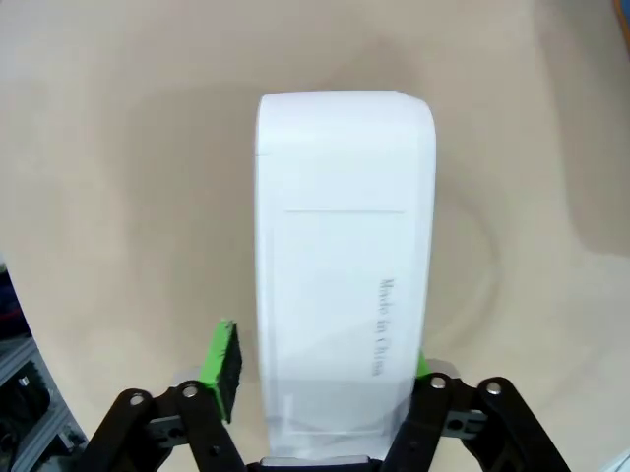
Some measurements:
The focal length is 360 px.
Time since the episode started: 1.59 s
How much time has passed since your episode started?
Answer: 1.59 s
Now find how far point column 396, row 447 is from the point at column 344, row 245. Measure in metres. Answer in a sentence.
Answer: I get 0.055 meters.
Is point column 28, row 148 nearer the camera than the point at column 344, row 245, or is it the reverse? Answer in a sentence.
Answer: The point at column 344, row 245 is closest.
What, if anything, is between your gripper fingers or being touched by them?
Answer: A smooth white plastic object marked with small printed text is between the fingers.
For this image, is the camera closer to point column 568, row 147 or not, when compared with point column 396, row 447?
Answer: No.
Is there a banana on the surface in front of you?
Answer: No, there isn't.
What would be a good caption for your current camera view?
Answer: A white plastic object with rounded corners sits between black and green gripper fingers above a beige surface.
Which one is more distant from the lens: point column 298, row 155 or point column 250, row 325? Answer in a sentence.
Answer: My answer is point column 250, row 325.
